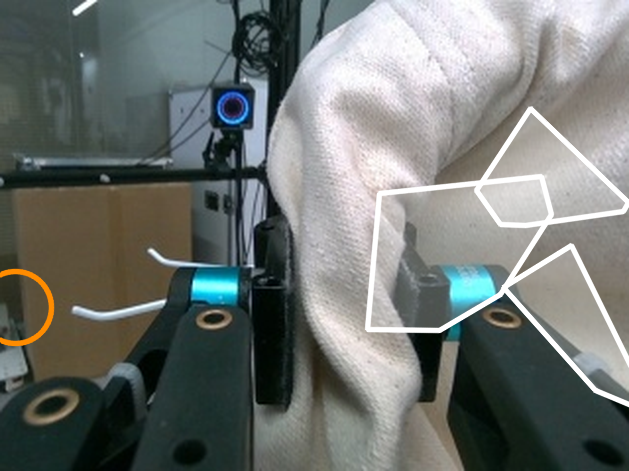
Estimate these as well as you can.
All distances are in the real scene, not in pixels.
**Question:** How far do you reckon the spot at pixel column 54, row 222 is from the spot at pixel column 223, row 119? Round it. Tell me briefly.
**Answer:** They're about 1.0 meters apart.

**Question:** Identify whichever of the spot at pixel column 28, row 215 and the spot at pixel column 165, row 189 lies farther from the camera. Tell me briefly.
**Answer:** Probably the spot at pixel column 165, row 189.

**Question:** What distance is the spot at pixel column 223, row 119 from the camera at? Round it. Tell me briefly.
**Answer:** Close to 1.2 meters.

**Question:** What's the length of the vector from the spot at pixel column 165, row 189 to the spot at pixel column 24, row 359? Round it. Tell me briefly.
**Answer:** Just about 1.0 meters.

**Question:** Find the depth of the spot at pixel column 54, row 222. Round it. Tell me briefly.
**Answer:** 1.7 meters from the camera.

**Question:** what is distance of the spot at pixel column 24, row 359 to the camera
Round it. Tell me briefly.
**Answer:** About 1.9 meters.

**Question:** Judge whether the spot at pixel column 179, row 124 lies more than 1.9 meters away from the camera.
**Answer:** yep

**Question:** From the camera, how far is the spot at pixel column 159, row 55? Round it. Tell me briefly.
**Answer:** The depth is 2.6 meters.

